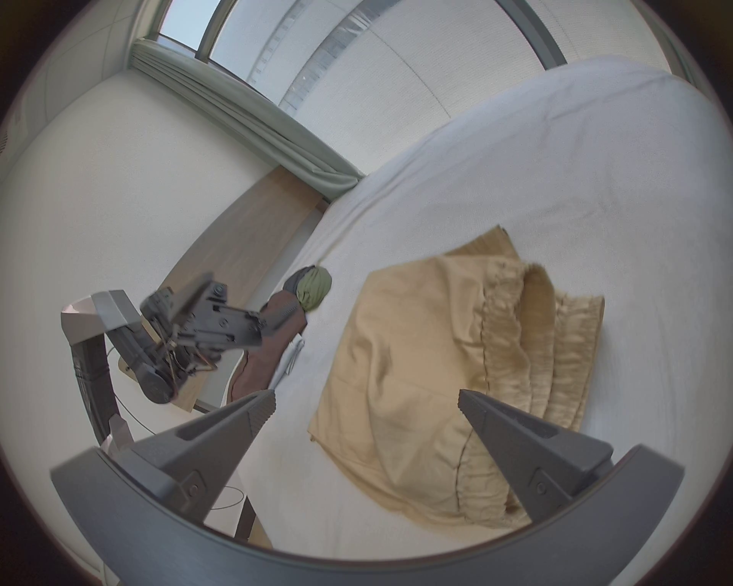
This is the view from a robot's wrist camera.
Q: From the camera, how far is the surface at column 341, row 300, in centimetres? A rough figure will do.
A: 39 centimetres.
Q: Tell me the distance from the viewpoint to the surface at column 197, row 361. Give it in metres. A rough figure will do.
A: 0.19 metres.
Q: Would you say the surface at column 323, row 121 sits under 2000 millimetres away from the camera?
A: Yes.
